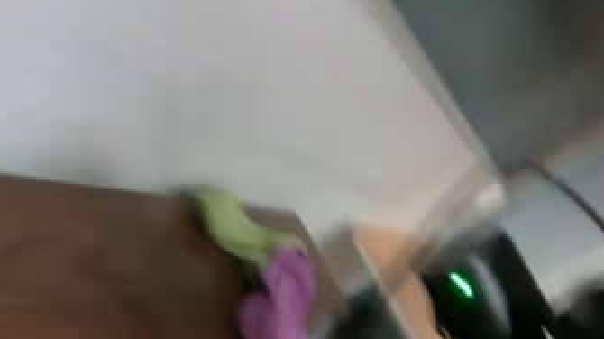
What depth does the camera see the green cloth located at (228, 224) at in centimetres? 84.2 cm
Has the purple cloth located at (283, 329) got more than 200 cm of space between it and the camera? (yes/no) no
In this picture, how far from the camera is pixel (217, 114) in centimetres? 72.4 cm
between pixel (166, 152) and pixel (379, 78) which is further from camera pixel (379, 78)
